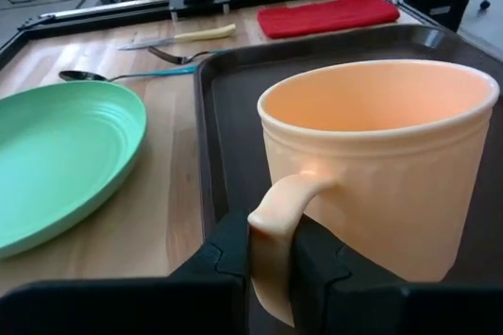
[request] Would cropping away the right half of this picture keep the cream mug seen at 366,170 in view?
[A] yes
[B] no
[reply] B
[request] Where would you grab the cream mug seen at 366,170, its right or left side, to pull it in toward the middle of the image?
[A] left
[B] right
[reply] A
